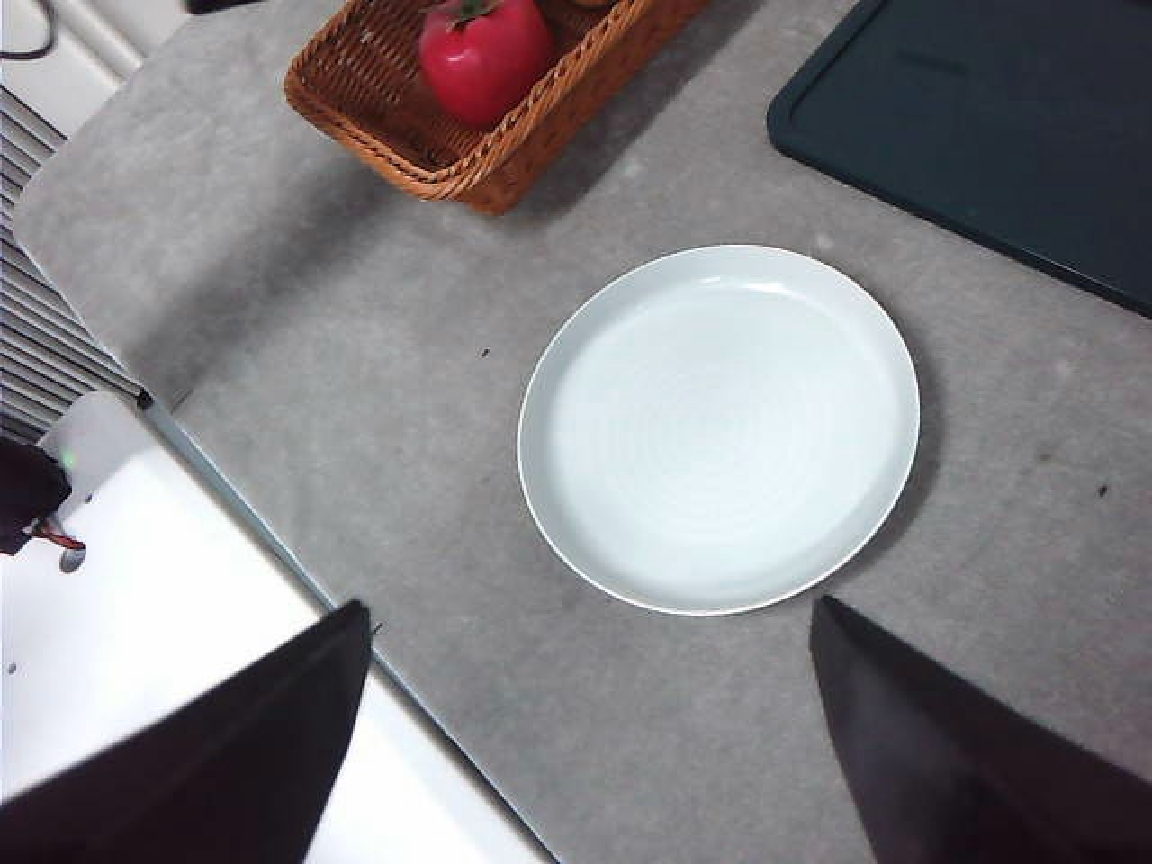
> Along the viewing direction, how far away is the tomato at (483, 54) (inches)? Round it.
about 18 inches
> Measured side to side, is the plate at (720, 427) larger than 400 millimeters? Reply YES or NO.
NO
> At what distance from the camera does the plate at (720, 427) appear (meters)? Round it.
about 0.38 meters
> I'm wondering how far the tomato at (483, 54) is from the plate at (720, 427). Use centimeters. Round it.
about 25 centimeters
